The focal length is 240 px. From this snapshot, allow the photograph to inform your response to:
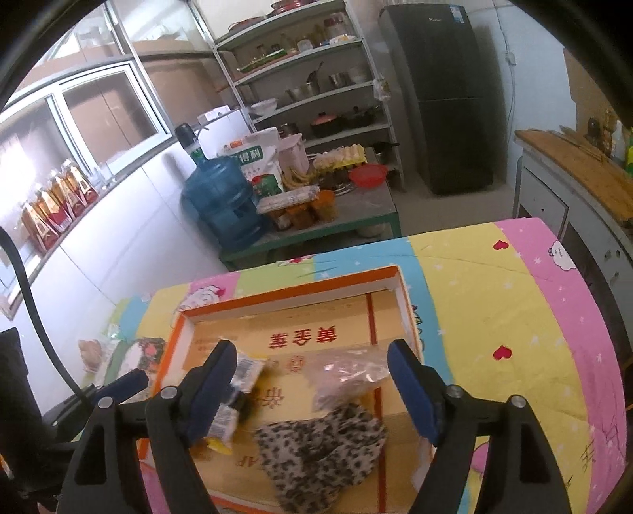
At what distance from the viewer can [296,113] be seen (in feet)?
5.504

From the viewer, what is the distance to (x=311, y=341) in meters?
0.245

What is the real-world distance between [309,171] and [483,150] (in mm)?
1333

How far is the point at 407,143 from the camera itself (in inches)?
69.02

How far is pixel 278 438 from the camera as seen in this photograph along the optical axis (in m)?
0.151

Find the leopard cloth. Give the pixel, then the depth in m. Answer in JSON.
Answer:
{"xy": [321, 451], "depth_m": 0.136}

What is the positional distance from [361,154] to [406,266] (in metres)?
1.184

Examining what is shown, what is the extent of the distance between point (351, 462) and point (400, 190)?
2034 millimetres

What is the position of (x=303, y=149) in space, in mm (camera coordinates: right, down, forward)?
(-62, -767, 1328)

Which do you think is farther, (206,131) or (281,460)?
(206,131)

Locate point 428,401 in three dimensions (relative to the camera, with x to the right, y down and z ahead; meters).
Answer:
(0.039, 0.043, 0.069)

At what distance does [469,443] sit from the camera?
0.047 metres

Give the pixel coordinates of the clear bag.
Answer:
[348,376]

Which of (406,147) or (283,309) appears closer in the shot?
(283,309)

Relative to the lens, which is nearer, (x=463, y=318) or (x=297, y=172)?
(x=463, y=318)

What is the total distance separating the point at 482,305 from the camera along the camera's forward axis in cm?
20.0

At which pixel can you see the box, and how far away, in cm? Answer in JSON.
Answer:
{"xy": [289, 295], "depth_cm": 27.4}

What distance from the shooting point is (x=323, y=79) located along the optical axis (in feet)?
4.869

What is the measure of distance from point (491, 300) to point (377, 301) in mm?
125

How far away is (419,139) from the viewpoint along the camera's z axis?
148.1 cm
